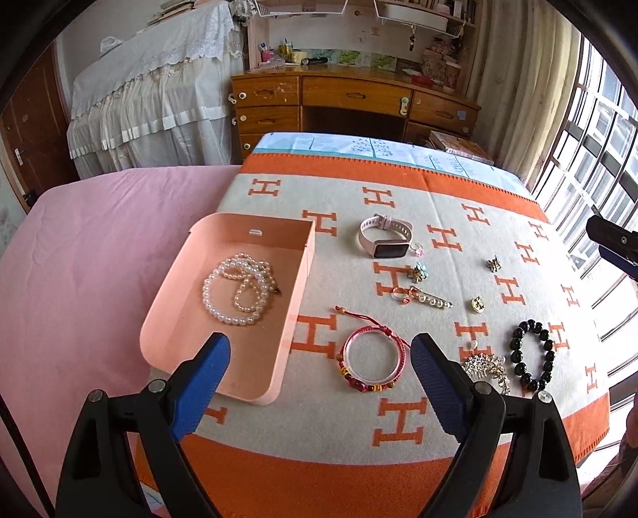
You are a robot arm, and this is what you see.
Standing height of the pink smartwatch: 2cm
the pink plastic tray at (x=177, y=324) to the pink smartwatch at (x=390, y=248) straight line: 25cm
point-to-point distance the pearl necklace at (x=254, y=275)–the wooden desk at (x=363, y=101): 103cm
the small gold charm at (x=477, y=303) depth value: 24cm
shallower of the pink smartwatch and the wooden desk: the pink smartwatch
